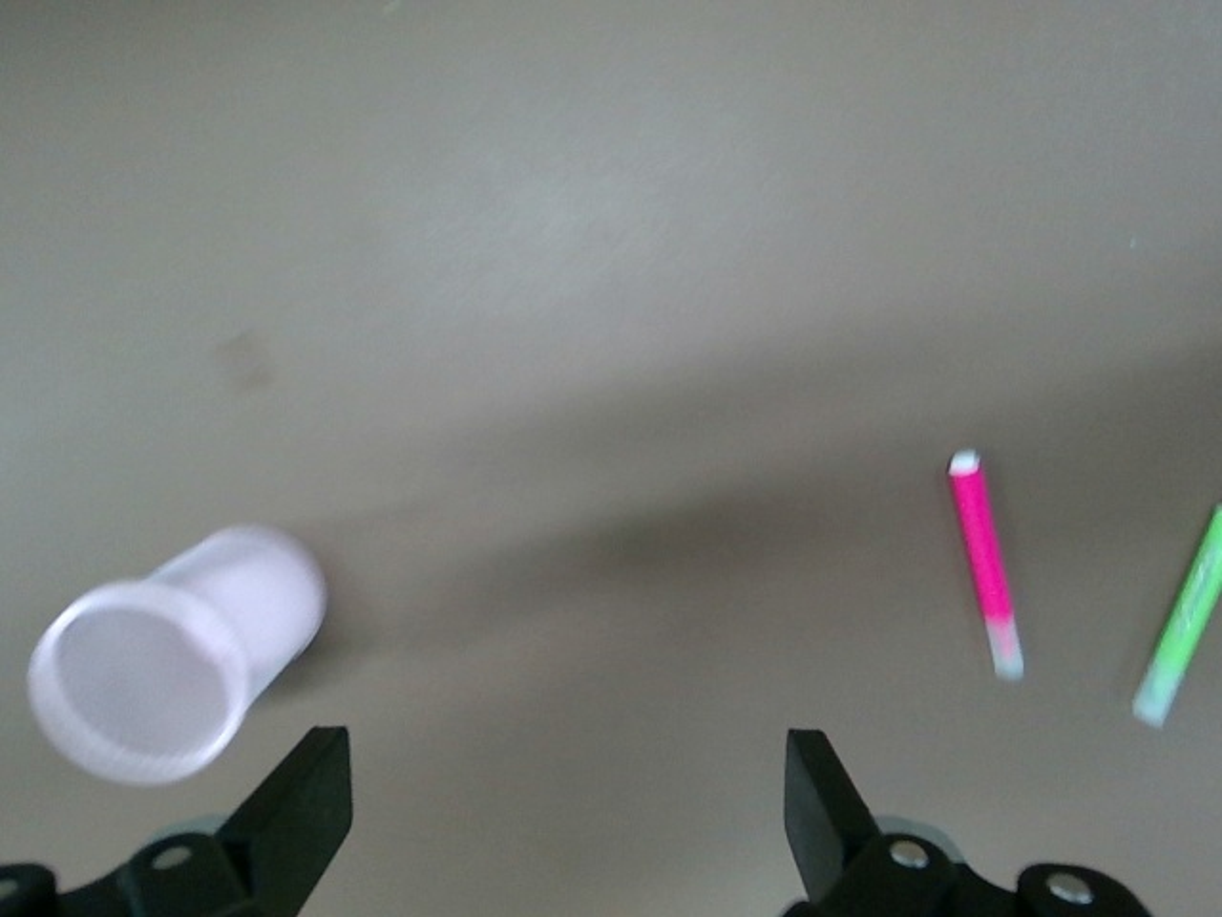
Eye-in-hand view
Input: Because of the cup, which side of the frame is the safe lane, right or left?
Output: right
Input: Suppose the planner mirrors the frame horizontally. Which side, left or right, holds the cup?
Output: right
